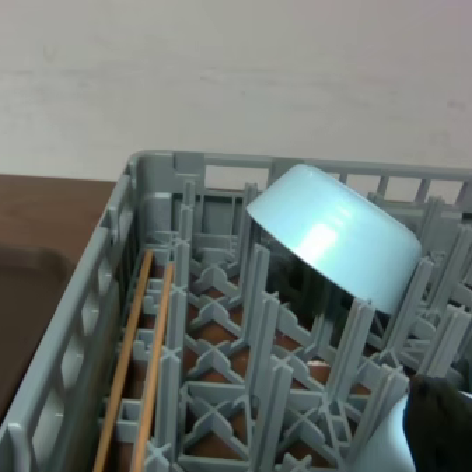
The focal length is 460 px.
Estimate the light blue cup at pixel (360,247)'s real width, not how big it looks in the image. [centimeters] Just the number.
5.2
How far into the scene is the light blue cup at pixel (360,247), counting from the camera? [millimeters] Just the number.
257
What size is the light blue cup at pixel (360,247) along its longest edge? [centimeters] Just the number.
10.1
